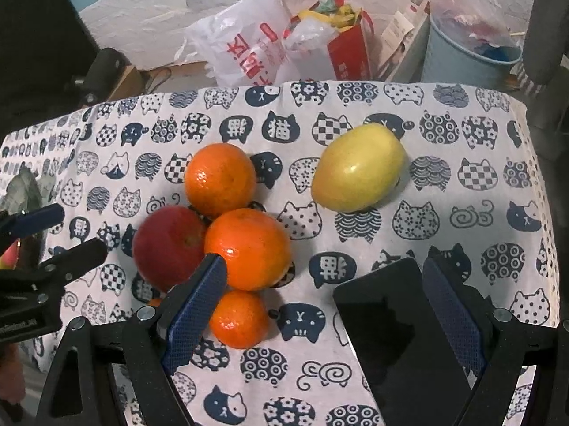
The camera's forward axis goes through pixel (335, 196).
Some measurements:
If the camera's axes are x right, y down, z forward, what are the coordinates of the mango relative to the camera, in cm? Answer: (2.4, -1.3, 19.1)
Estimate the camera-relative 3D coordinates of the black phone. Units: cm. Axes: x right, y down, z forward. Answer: (6.1, 12.4, 17.7)
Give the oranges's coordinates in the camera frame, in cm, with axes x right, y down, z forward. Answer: (-5.2, 4.3, 17.6)
